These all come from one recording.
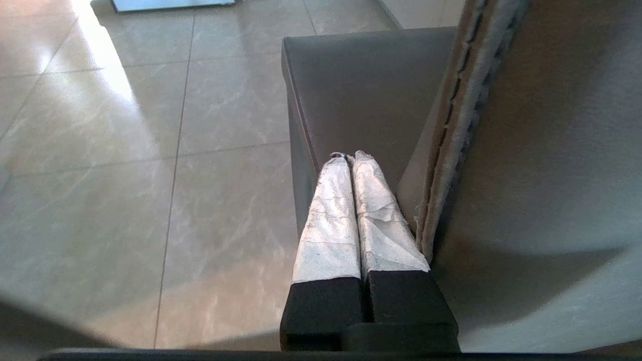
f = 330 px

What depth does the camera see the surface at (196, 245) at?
34.8 inches

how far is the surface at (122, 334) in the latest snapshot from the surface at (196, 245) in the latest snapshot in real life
10.2 inches

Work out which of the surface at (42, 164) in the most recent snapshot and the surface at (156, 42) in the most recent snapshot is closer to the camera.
the surface at (42, 164) in the most recent snapshot

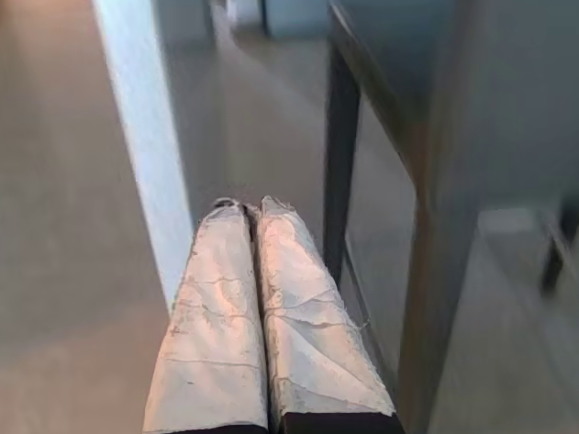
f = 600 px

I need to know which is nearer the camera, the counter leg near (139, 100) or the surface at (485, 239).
the counter leg near (139, 100)

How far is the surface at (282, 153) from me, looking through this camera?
63.3 inches

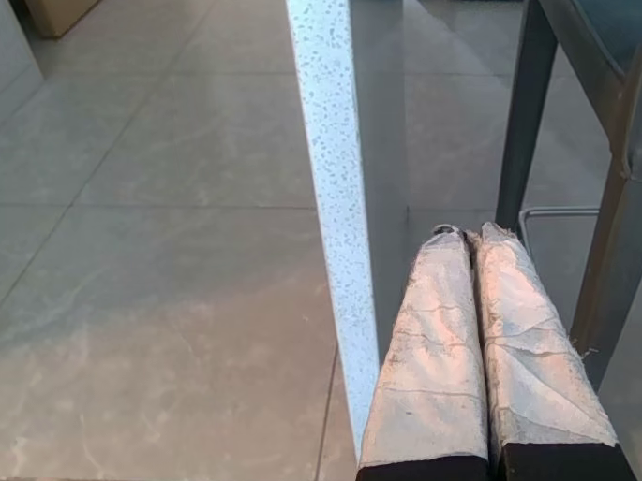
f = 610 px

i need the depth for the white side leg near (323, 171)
18.9 inches

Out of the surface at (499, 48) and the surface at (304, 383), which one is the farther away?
the surface at (499, 48)

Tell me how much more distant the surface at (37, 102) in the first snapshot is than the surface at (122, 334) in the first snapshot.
21.4 inches

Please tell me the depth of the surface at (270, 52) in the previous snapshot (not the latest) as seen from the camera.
82.8 inches

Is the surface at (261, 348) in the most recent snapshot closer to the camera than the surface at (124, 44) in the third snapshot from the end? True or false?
true

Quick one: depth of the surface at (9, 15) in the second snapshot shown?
104.8 inches

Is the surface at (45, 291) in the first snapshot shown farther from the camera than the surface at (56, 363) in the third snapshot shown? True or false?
false

